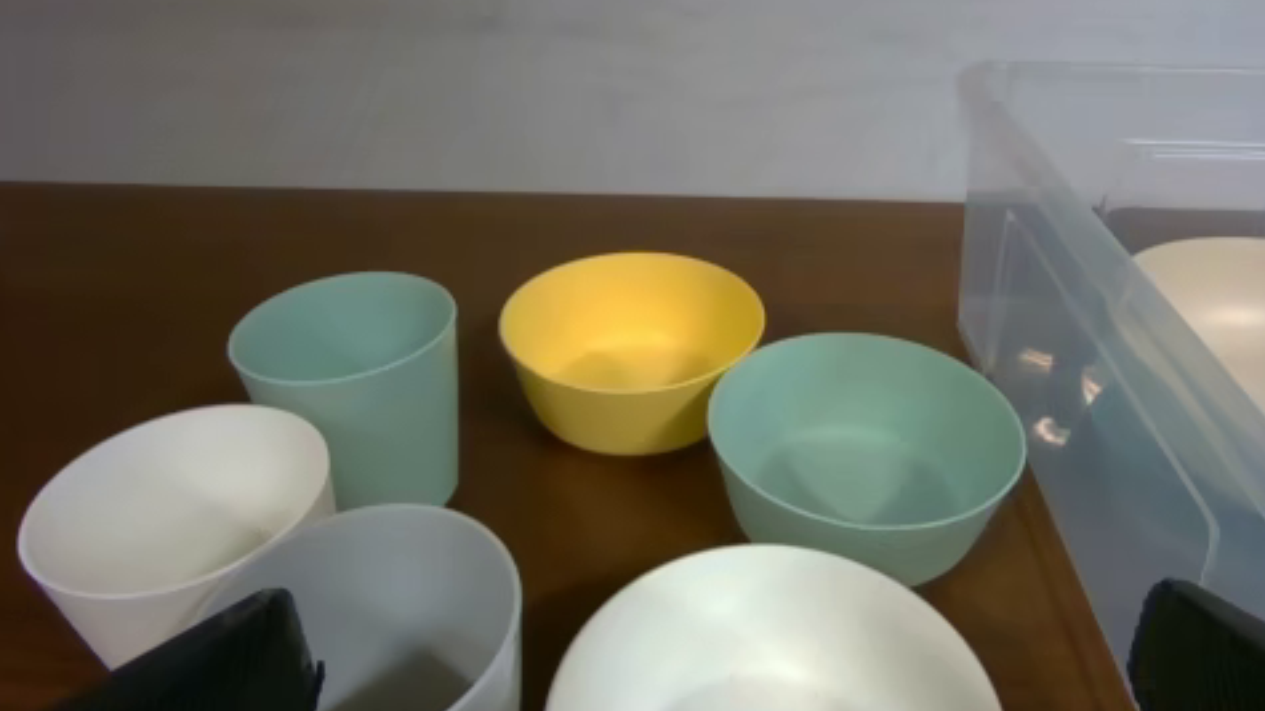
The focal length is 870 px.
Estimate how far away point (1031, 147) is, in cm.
34.8
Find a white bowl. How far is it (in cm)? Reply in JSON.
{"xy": [768, 683], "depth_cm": 27.4}
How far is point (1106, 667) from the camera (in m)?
0.295
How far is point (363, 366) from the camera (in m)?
0.355
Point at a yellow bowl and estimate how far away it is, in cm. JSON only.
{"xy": [632, 323], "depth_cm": 44.7}
